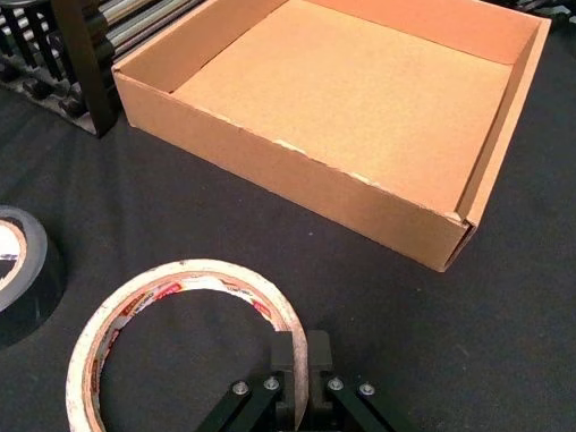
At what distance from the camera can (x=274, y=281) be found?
20.9cm

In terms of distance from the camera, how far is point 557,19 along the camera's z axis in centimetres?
35.4

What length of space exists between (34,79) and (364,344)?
0.815ft

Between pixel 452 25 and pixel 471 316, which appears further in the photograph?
pixel 452 25

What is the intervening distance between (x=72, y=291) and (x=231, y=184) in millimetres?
95

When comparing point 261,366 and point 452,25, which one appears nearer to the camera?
point 261,366

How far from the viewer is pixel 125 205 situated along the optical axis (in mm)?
233

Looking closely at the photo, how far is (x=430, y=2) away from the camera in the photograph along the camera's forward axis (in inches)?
12.70

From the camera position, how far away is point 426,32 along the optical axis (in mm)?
338

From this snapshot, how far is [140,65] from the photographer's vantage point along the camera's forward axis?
0.253m

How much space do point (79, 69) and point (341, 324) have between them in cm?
18.2

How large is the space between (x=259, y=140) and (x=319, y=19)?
0.612 ft

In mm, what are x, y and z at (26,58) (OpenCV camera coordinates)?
(-157, -95, 263)

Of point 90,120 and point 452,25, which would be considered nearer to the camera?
point 90,120

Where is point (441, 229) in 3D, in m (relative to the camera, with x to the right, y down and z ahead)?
(0.067, 0.006, 0.194)

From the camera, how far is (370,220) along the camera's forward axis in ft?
0.708

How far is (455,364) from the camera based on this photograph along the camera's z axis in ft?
0.618
